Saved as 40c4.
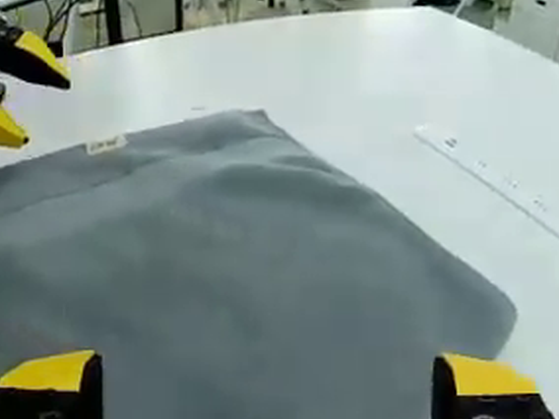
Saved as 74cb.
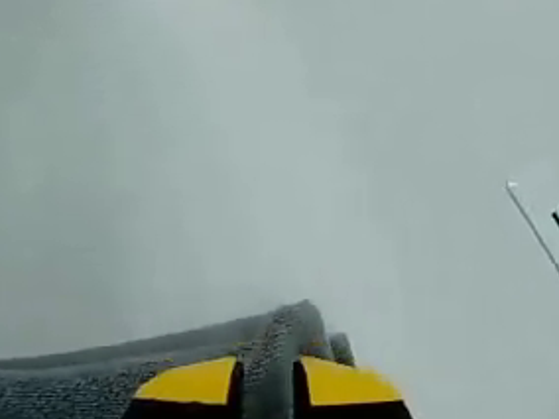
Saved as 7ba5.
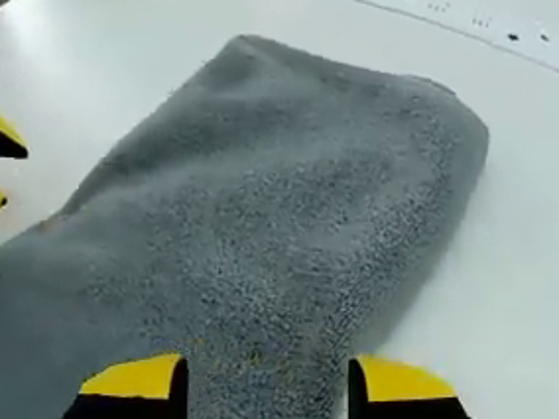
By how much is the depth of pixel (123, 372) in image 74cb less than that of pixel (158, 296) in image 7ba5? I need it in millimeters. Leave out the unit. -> 40
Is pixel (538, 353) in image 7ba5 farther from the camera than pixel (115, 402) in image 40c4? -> no
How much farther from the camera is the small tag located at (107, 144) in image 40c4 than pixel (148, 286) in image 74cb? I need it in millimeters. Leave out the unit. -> 188
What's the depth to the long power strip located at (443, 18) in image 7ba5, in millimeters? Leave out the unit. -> 313
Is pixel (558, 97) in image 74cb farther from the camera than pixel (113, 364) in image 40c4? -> yes
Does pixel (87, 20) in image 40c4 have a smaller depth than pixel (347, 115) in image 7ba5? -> no
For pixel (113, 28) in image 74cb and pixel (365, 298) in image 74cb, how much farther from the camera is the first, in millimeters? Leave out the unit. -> 80
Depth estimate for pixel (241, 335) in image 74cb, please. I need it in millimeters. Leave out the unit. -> 171
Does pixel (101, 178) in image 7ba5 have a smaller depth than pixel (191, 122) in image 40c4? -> yes
